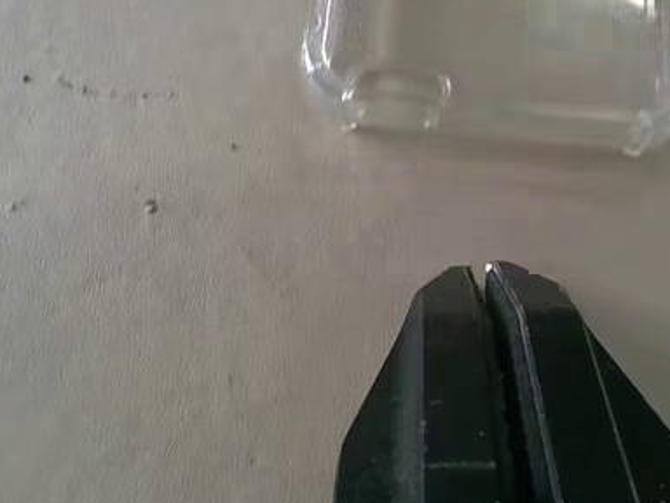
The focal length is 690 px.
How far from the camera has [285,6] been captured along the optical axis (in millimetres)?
118

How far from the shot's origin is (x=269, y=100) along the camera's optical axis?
0.116 meters

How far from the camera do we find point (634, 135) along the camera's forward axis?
0.102 m

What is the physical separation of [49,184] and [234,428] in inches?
2.00

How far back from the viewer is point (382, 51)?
0.368ft

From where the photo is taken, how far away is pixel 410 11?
11.2cm

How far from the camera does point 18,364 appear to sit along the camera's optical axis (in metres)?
0.109

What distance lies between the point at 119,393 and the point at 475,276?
0.056m

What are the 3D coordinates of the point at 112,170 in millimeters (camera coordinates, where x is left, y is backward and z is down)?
(36, -117, -13)

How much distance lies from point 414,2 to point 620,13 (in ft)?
0.111

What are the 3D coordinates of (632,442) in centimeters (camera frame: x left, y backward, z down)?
(-2.7, -5.9, 1.7)

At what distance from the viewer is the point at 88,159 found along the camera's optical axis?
11.8 centimetres

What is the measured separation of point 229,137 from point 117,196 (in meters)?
0.020

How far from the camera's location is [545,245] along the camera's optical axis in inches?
4.05

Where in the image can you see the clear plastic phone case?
(505, 72)
